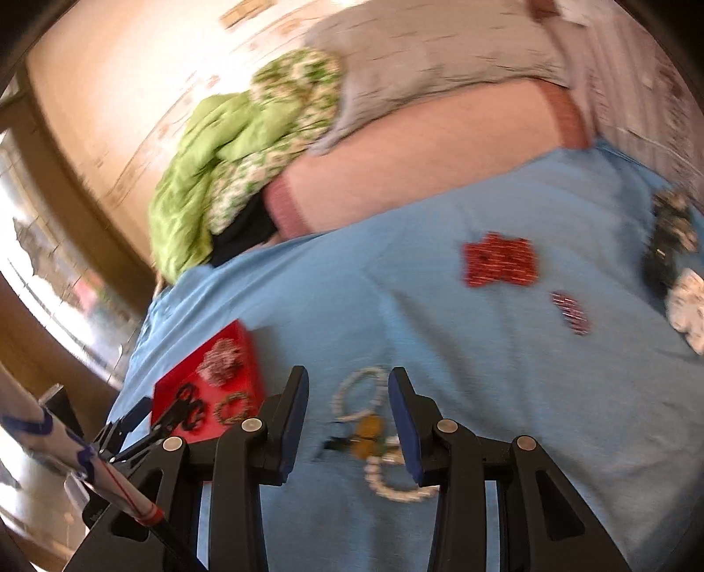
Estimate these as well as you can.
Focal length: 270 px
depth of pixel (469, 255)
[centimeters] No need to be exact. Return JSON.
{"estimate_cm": 30}
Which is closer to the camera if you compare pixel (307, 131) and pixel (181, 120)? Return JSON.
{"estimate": "pixel (307, 131)"}
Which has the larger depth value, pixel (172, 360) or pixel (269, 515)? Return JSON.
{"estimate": "pixel (172, 360)"}
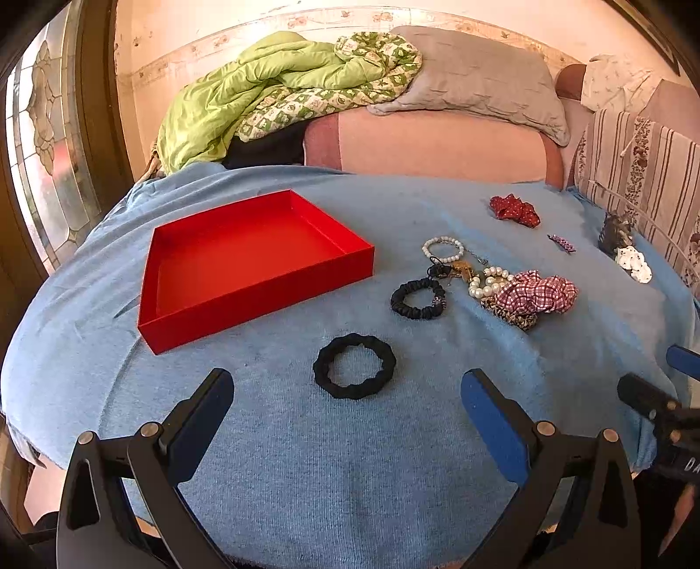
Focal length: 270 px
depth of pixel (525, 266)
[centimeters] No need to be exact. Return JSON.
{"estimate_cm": 29}
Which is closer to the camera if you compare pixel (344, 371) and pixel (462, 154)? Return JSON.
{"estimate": "pixel (344, 371)"}
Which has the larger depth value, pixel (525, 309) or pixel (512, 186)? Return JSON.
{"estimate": "pixel (512, 186)"}
